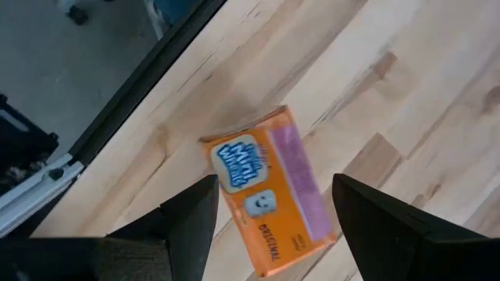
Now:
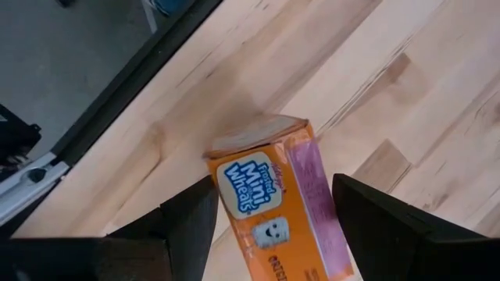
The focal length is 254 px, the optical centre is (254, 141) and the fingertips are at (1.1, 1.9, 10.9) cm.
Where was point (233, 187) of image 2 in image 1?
[225, 165]
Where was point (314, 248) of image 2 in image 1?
[298, 216]
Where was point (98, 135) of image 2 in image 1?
[108, 137]
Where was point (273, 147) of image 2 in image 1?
[257, 129]
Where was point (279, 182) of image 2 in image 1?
[264, 159]
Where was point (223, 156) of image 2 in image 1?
[215, 139]
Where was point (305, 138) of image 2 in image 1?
[285, 122]
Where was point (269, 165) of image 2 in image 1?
[255, 144]
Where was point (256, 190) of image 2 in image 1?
[245, 166]
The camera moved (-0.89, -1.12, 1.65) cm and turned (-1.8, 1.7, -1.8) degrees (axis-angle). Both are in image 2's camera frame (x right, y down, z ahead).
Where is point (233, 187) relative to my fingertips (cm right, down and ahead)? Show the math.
Match in image 1: (225, 165)
Lens distortion: small
With the camera's turn undone = (225, 165) rotated by (1.8, -1.7, 1.8) degrees = (217, 156)
Disparity in y = 156 - 187 = -31 px
Pixels from centre = 156 - 141 = 15 px
Depth = (focal length * move down - pixels from centre * move ahead) / disparity = (254 * (-1.12) - 15 * 1.65) / (-31) = (-284.48 - 24.75) / (-31) = -309.23 / (-31) = 10.0 cm
Right of the camera = (x - centre x) * depth / focal length = (233 - 254) * 10.0 / 254 = -0.8 cm
Down from the camera = (y - centre y) * depth / focal length = (187 - 141) * 10.0 / 254 = 1.8 cm
Offset = (right, down, depth) - fingertips = (-0.8, 1.8, 10.0) - (1.1, 1.9, 10.9) = (-1.9, -0.1, -0.9) cm
Between the fingers? yes
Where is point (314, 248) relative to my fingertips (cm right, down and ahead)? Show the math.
Match in image 1: (298, 216)
Lens distortion: small
With the camera's turn undone = (298, 216) rotated by (1.8, -1.7, 1.8) degrees = (288, 208)
Disparity in y = 208 - 248 = -40 px
Pixels from centre = 208 - 141 = 67 px
Depth = (focal length * move down - pixels from centre * move ahead) / disparity = (254 * (-1.12) - 67 * 1.65) / (-40) = (-284.48 - 110.55) / (-40) = -395.03 / (-40) = 9.9 cm
Right of the camera = (x - centre x) * depth / focal length = (314 - 254) * 9.9 / 254 = 2.3 cm
Down from the camera = (y - centre y) * depth / focal length = (248 - 141) * 9.9 / 254 = 4.2 cm
Offset = (right, down, depth) - fingertips = (2.3, 4.2, 9.9) - (1.1, 1.9, 10.9) = (1.2, 2.3, -1.0) cm
Between the fingers? no
